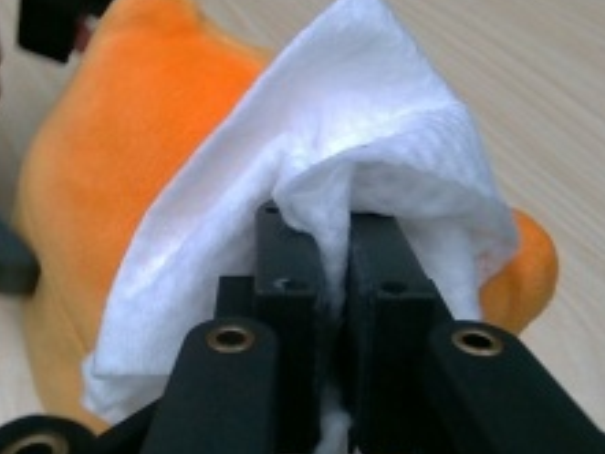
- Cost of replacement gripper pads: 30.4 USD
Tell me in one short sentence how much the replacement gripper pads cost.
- The replacement gripper pads cost 30.4 USD.
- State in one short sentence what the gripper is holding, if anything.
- The gripper is holding a white wipe between its black jaws.
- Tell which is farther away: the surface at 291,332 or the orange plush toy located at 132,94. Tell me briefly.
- The more distant is the orange plush toy located at 132,94.
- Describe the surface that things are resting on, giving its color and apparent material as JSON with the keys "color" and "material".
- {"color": "light beige", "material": "wood grain"}
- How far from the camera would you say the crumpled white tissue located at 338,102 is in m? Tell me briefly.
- Somewhere near 0.104 m.
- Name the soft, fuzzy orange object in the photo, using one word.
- Plush
